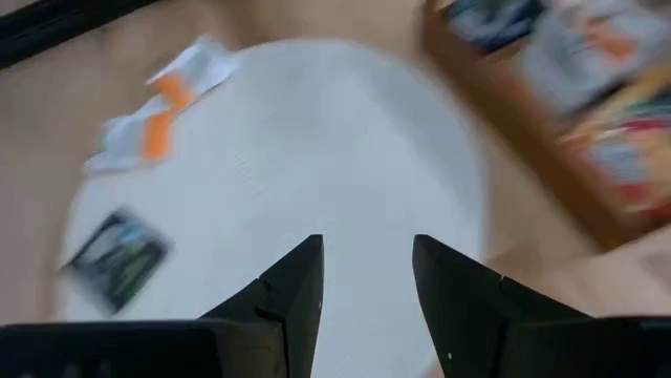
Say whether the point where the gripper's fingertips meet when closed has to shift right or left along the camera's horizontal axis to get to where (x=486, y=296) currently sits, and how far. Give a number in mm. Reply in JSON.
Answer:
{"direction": "right", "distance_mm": 18}

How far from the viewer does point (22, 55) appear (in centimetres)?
43.9

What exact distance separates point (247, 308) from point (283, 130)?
0.921 feet

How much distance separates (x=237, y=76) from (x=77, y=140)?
0.188 meters

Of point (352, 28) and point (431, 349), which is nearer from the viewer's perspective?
point (431, 349)

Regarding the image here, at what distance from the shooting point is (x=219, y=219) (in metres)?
0.298

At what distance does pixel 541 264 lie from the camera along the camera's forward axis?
245 millimetres

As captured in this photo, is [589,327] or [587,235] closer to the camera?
[589,327]

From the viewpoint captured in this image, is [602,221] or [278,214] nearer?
[602,221]

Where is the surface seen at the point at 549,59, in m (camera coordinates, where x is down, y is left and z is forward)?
(-0.097, -0.155, 0.249)

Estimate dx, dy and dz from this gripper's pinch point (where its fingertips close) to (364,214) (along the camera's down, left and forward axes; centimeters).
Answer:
(0.1, -1.0, 17.1)

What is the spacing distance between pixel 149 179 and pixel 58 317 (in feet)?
0.448

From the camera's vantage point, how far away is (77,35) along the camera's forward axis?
0.447m

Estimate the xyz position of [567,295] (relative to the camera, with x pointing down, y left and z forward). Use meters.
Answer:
(0.073, -0.159, 0.234)

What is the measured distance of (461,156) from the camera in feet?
0.943

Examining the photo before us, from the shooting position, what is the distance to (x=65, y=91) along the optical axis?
0.403m

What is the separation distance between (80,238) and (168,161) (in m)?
0.104

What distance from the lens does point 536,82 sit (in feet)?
0.853

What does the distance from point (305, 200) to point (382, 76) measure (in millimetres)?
147

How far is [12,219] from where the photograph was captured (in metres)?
0.333

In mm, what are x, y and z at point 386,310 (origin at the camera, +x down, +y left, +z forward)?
(87, -34, 247)

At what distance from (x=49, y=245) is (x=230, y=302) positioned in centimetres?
35.6

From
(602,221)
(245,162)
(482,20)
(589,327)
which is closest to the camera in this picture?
(589,327)

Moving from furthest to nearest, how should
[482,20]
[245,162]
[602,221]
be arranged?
[245,162]
[482,20]
[602,221]

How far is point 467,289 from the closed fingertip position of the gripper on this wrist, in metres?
0.042

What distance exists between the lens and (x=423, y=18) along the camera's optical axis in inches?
11.94

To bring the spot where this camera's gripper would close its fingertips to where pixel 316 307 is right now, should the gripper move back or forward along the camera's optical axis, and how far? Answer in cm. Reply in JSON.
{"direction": "back", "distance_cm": 2.0}
